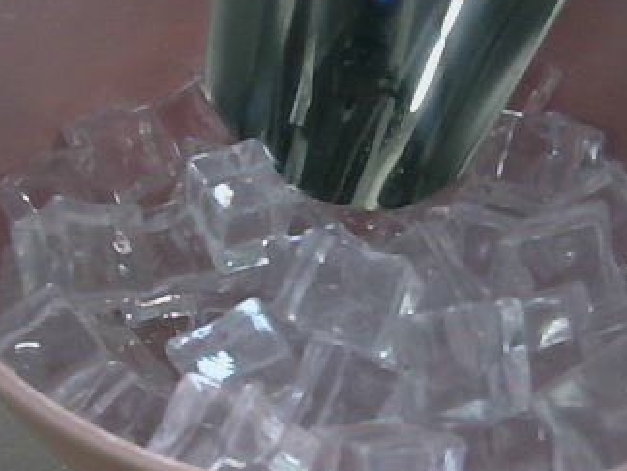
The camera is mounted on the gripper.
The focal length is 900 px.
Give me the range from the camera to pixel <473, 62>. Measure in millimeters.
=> 218 mm
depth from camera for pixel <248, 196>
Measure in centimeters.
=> 22.8 cm
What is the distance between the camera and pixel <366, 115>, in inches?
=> 8.8 in
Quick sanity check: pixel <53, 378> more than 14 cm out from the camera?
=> yes
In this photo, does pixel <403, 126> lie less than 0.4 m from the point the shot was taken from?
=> yes
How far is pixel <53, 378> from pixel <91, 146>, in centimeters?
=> 8.8 cm
